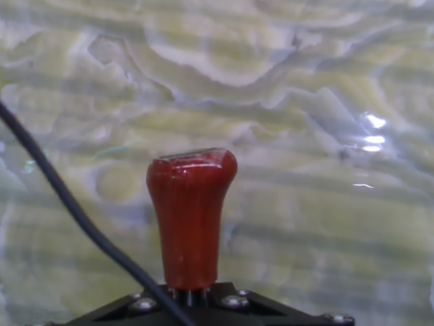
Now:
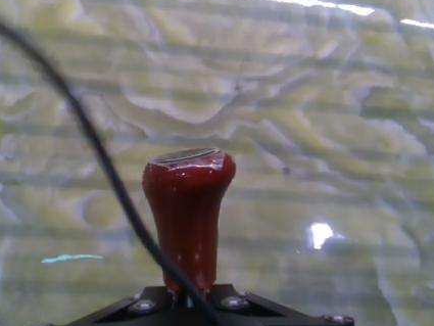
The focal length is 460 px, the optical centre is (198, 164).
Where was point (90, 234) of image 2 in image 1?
[101, 209]
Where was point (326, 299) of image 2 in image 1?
[364, 306]
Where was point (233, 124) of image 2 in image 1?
[283, 90]
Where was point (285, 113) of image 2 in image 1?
[353, 81]
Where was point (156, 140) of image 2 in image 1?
[185, 105]
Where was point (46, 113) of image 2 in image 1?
[54, 61]
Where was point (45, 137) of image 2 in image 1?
[53, 91]
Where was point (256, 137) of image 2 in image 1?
[311, 109]
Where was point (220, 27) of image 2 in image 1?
out of view
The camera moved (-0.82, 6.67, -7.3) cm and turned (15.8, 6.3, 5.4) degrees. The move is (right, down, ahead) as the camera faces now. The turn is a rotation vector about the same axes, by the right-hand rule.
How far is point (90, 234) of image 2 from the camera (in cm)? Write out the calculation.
In image 1: (101, 209)
Lens distortion: small
Without the rotation = (101, 209) rotated by (-15.8, -6.3, -5.4) degrees = (49, 361)
Disparity in y = 361 − 234 = 127 px
Pixels from centre = 361 − 164 = 197 px
Depth = (focal length × move down − pixels from centre × move ahead) / disparity = (460 × 6.67 − 197 × (-7.3)) / 127 = (3068.2 − (-1438.1)) / 127 = 4506.3 / 127 = 35.5 cm
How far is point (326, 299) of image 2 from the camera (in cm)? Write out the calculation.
In image 1: (364, 306)
Lens distortion: small
Without the rotation = (364, 306) rotated by (-15.8, -6.3, -5.4) degrees = (346, 437)
Disparity in y = 437 − 299 = 138 px
Pixels from centre = 437 − 164 = 273 px
Depth = (focal length × move down − pixels from centre × move ahead) / disparity = (460 × 6.67 − 273 × (-7.3)) / 138 = (3068.2 − (-1992.9)) / 138 = 5061.1 / 138 = 36.7 cm
